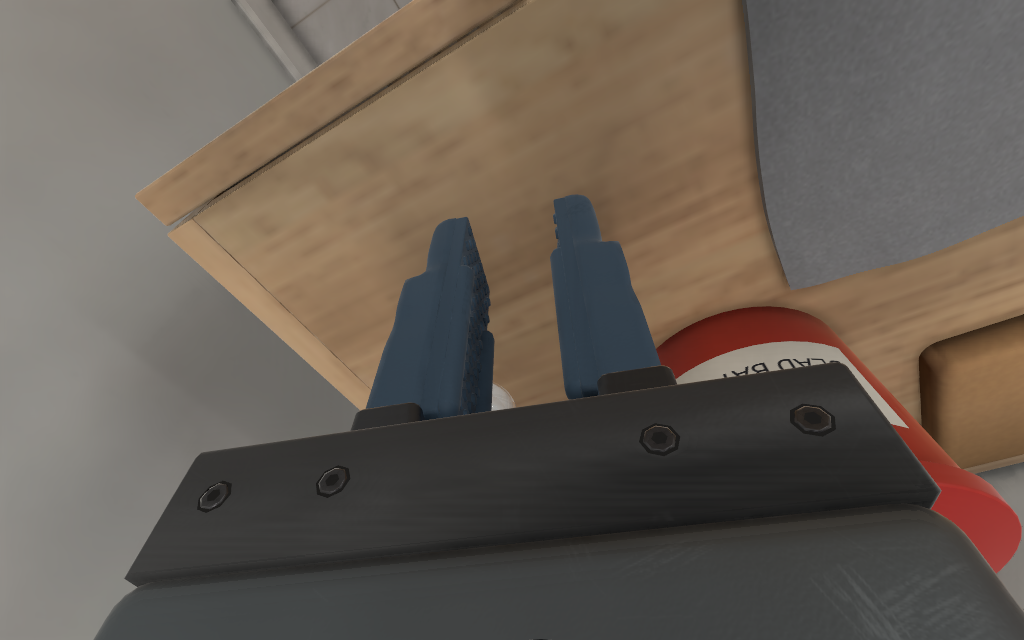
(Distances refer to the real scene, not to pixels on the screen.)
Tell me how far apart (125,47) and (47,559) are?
525 millimetres

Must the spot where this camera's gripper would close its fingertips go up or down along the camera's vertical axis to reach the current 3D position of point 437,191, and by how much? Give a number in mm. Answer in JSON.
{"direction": "up", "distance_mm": 34}

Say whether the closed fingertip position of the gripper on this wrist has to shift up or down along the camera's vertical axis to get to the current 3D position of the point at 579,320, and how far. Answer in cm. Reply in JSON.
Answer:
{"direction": "down", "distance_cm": 2.2}

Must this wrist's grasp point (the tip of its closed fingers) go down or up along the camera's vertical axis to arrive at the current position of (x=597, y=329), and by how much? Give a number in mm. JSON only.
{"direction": "down", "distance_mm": 24}

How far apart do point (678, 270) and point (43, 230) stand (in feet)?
1.612

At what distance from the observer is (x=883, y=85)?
0.608 feet

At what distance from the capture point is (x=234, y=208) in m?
0.222

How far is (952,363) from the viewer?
25.8 cm

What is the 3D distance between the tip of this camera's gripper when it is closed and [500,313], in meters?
0.109

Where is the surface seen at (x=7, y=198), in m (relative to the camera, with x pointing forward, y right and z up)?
(0.385, -0.395, 0.095)

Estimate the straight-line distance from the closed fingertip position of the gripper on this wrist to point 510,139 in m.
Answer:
0.072

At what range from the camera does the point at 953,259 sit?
0.778 feet

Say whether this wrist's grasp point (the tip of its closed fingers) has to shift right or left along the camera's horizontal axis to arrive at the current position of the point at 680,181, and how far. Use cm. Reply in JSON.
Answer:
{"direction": "right", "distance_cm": 7.1}

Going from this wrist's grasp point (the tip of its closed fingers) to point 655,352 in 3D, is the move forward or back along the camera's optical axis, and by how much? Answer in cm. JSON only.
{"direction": "back", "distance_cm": 6.6}

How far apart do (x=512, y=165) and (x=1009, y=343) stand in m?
0.268

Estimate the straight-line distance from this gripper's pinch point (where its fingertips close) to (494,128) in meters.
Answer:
0.074

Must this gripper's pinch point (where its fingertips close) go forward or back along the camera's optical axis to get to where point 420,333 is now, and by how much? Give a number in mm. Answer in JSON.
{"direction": "back", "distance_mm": 49}

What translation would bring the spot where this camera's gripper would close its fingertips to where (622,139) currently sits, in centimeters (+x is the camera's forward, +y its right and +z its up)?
(5.0, 4.3, 5.2)

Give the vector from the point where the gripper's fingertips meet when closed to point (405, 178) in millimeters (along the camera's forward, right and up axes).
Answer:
(61, -48, 39)

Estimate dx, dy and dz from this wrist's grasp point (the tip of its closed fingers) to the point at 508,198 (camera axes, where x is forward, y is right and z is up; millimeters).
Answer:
(67, -4, 32)
